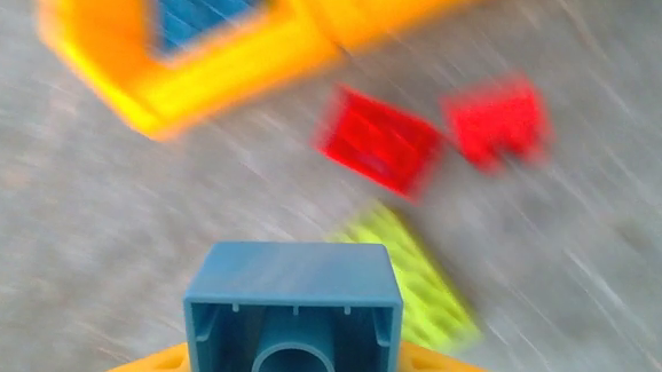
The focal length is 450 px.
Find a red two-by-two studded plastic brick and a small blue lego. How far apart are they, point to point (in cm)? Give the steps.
Red two-by-two studded plastic brick: pixel (385, 143), depth ≈ 19.5 cm
Small blue lego: pixel (293, 323), depth ≈ 7.4 cm
Gap in the image plane ≈ 5.8 cm
Depth gap = 19.5 - 7.4 = 12.1 cm
Distance = √(gap in the image plane² + depth gap²) = √(5.8² + 12.1²) = 13.4 cm
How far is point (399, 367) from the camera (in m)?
0.078
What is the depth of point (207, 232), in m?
0.263
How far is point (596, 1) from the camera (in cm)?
18.0
